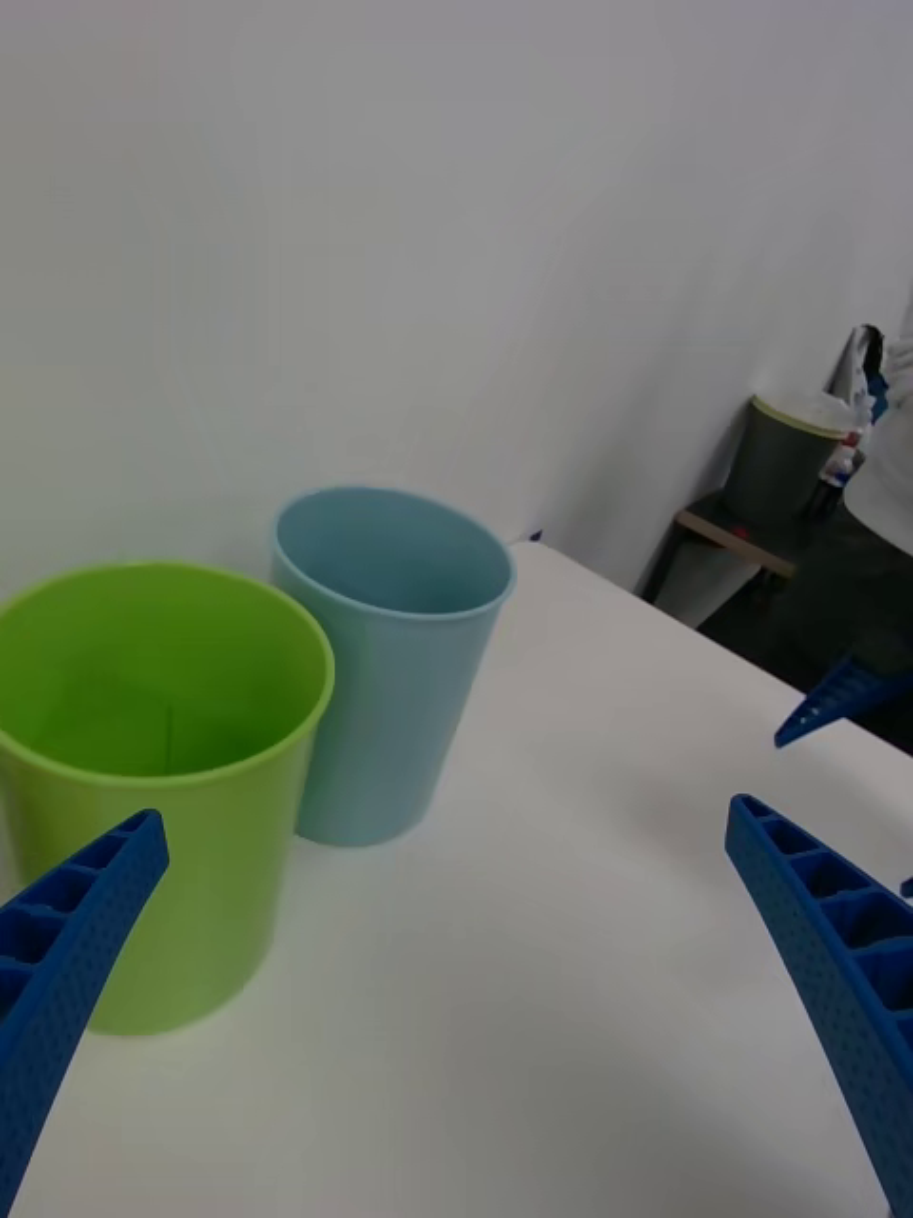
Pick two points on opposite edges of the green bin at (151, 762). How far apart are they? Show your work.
Physical span ≈ 26.7 cm
Edge pixels: (167, 564), (167, 1030)
Span in pixels = 1030 − 564 = 466 px
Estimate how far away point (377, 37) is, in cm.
48.5
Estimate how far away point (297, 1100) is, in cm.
41.6
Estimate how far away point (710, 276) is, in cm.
106.7
